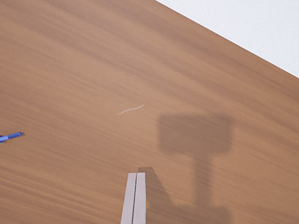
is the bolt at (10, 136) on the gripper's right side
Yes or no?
no
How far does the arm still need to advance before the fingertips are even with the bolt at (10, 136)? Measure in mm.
The bolt at (10, 136): 14 mm.
